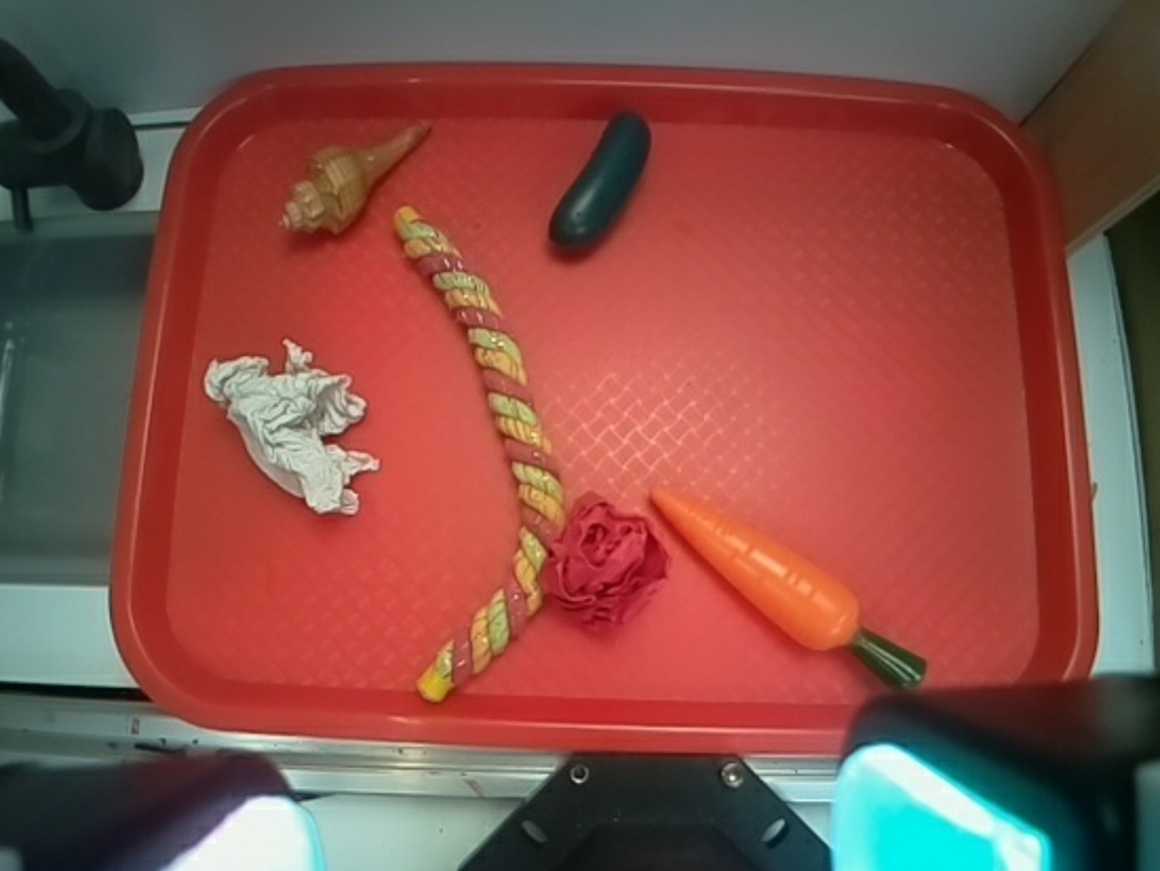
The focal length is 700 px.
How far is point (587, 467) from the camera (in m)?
0.29
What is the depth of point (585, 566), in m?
0.24
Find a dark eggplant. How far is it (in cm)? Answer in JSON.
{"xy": [602, 178], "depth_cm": 28.3}
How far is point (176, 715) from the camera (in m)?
0.26
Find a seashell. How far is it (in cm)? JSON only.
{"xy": [344, 178], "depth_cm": 28.2}
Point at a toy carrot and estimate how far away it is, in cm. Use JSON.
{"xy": [777, 585], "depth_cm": 26.1}
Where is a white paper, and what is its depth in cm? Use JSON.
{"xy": [290, 427], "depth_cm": 25.6}
